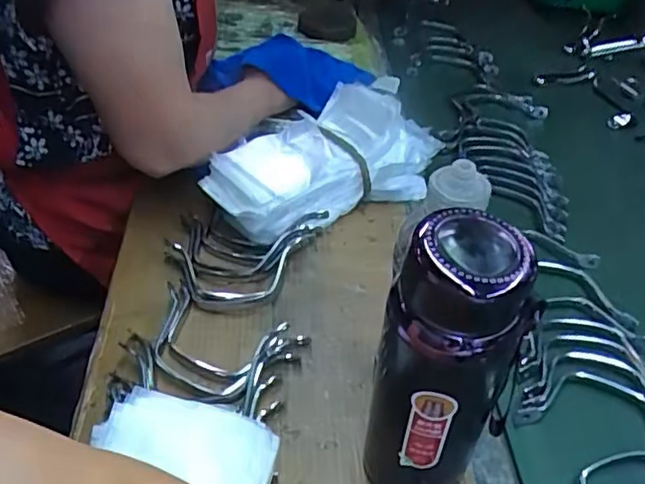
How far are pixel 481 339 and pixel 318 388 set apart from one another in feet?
0.779

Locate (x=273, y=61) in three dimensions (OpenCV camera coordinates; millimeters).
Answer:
(-66, -241, 806)

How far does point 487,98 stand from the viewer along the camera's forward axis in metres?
0.922

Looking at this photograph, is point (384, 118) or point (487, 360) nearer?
point (487, 360)

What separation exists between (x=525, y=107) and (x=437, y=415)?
67.2 centimetres

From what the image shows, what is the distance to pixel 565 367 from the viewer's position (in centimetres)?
54.9

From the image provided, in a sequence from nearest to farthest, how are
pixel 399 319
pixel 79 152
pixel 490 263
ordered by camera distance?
pixel 490 263 < pixel 399 319 < pixel 79 152

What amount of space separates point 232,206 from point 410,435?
1.054ft

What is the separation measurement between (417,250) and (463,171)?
0.082 m

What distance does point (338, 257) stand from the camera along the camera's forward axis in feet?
2.139

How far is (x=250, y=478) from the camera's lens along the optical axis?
1.313 ft

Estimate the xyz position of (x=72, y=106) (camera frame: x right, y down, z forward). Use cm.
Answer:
(-25.5, -13.8, 61.6)

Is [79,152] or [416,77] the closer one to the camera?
[79,152]

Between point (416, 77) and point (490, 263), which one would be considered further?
point (416, 77)

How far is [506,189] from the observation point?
72.7cm

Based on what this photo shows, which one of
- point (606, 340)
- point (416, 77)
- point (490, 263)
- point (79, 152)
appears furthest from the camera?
point (416, 77)

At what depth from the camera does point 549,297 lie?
0.613 meters

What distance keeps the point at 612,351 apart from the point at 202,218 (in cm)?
43.8

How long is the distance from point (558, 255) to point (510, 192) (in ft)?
0.324

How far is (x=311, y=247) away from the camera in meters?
0.648

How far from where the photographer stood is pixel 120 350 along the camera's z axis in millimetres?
535

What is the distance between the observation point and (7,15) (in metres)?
0.541

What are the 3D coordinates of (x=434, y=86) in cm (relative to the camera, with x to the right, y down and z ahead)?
(17.7, -24.5, 95.4)
